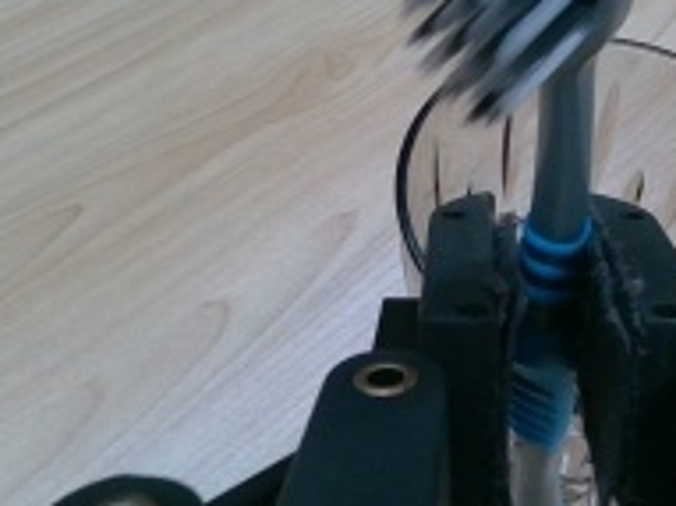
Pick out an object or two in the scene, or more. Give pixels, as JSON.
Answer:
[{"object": "toothbrush", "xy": [543, 129]}]

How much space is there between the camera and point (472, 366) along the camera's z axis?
8.0cm

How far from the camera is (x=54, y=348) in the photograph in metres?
0.25

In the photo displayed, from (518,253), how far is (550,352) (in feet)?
0.04

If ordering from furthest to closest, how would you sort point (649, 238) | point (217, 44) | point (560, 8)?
point (217, 44), point (649, 238), point (560, 8)

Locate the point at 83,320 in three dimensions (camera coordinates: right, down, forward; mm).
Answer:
(-76, 20, 251)

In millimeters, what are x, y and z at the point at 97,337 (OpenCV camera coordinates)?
(-71, 25, 247)

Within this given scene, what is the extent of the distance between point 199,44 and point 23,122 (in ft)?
0.23

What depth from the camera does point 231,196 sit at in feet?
0.88

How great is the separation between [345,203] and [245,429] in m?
0.08

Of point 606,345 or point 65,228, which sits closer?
point 606,345

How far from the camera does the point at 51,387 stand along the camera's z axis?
0.24m

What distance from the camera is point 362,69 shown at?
0.29 metres

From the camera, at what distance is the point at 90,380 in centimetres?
24.0

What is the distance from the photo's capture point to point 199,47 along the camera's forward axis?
0.31 metres

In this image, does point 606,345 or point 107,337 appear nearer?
point 606,345

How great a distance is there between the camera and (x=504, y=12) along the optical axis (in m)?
0.07
